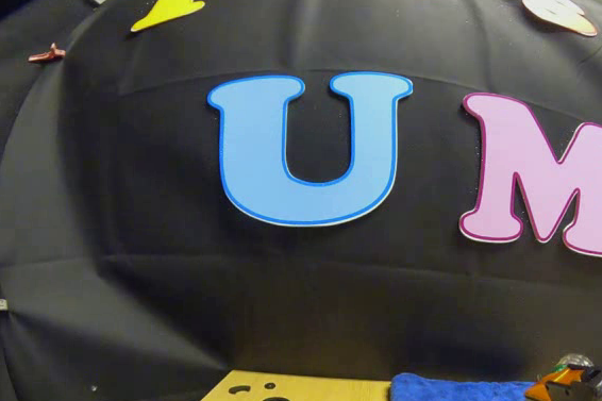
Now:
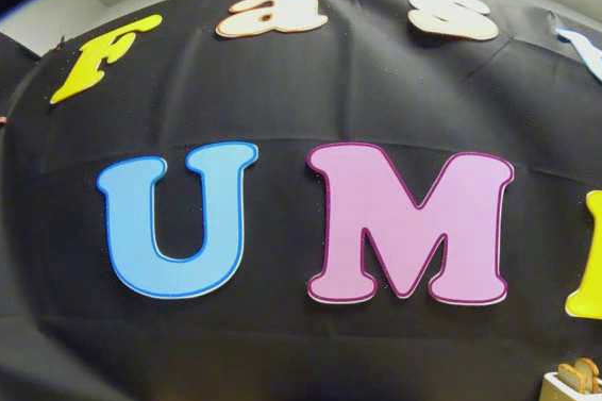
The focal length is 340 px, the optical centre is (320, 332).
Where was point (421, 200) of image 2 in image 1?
[560, 156]
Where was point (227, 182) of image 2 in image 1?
[379, 109]
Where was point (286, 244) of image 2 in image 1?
[440, 179]
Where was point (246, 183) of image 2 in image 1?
[400, 114]
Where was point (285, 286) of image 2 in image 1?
[433, 221]
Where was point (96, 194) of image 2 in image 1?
[206, 110]
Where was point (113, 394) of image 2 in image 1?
[188, 349]
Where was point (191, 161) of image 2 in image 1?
[337, 84]
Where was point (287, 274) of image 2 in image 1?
[434, 211]
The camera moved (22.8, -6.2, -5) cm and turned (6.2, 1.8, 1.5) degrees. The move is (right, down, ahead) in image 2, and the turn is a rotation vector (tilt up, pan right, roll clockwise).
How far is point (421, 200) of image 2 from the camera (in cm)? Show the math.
Match in image 1: (560, 156)
Lens distortion: too large to triangulate
Depth by eye ≈ 51.2 cm
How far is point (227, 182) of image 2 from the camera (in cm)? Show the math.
Match in image 1: (379, 109)
Lens distortion: too large to triangulate
Depth by eye ≈ 51.8 cm
